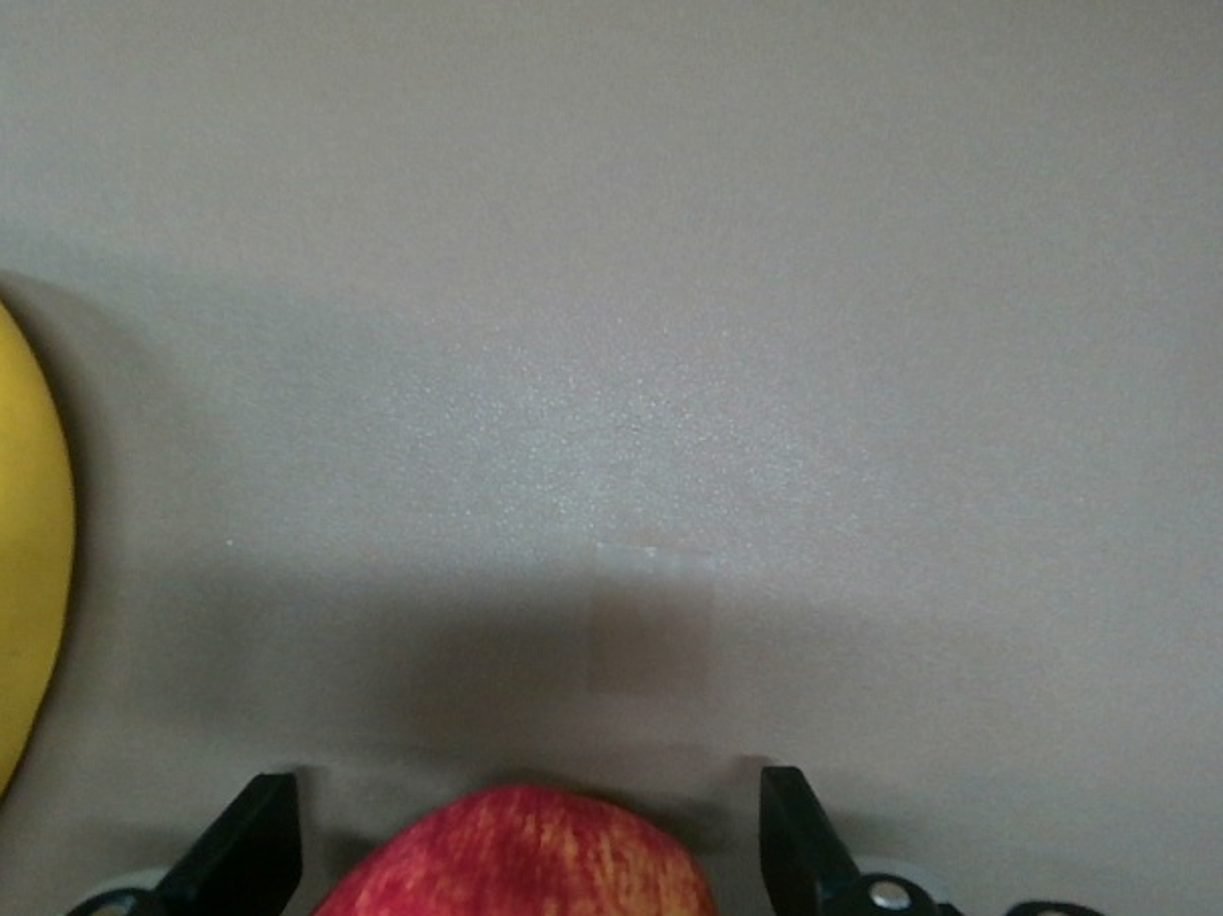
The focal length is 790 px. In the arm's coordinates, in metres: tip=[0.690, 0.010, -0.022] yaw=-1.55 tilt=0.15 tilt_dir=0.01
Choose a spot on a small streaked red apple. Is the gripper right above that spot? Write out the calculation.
Small streaked red apple: at (513, 888)
Spot straight below the gripper: (534, 788)
Offset right in the image ≈ 0.001 m
Offset up in the image ≈ 0.001 m
Image right, in the arm's axes = (cos(yaw), sin(yaw)) = (cos(-1.55), sin(-1.55)) = (0.021, -1.000)
Image up, in the arm's axes = (-sin(yaw), cos(yaw)) = (1.000, 0.021)
Move = offset right × image right + offset up × image up = 0.001 × (0.021, -1.000) + 0.001 × (1.000, 0.021) = (0.001, -0.001) m
New position = tip + move = (0.690, 0.010) + (0.001, -0.001) = (0.691, 0.009) m
Length of the move = √(0.001² + (-0.001)²) = 0.001 m
Lined up (within 0.02 m)? 0.001 < 0.02, so yes
